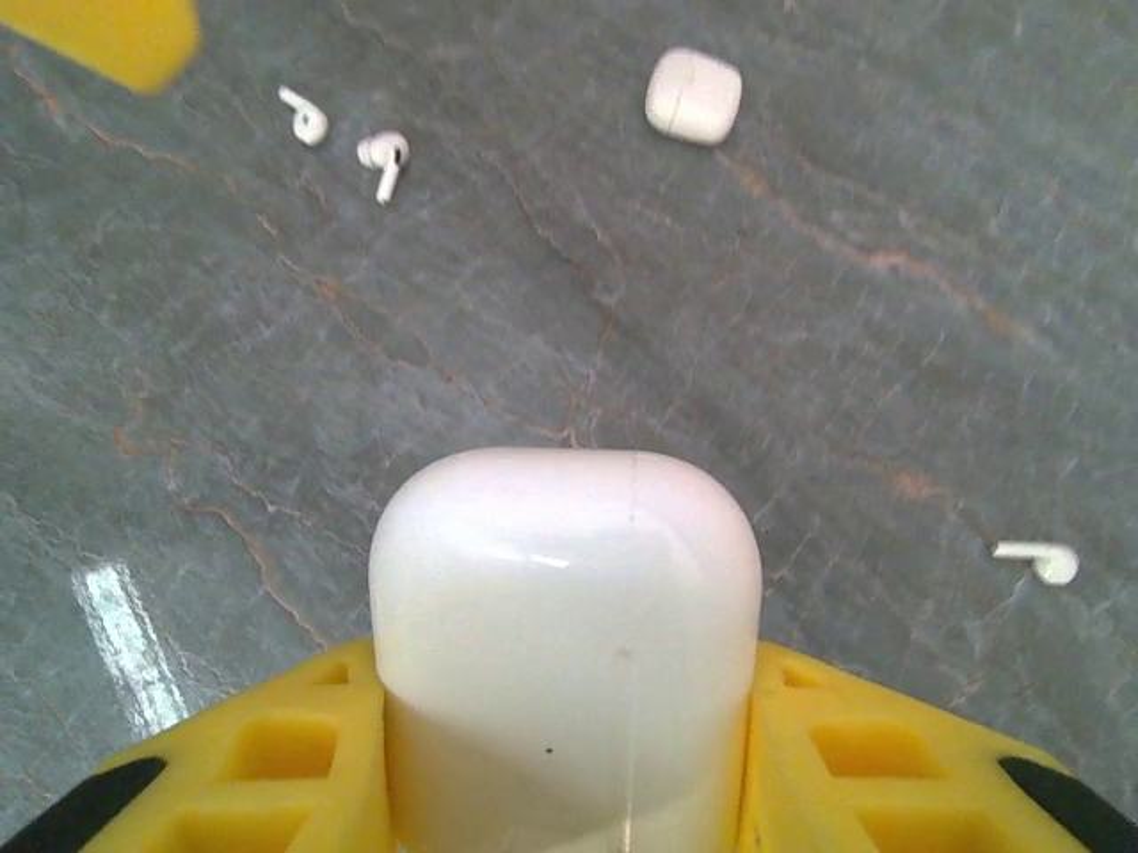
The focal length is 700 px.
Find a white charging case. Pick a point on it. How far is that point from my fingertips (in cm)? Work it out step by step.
Where the fingertips would meet: at (578, 682), depth: about 9.3 cm
White charging case: at (566, 596), depth: about 7.0 cm
Ahead = object depth - fingertip depth = 7.0 - 9.3 = -2.3 cm
Right of the fingertips: about -0.1 cm
Down from the fingertips: about -1.7 cm
Distance = sqrt(ahead^2 + right^2 + down^2) = sqrt((-2.3)^2 + (-0.1)^2 + (-1.7)^2) = 2.9 cm
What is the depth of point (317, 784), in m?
0.060
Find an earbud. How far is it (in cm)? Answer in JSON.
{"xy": [310, 123], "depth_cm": 32.2}
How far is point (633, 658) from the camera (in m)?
0.071
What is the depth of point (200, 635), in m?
0.257
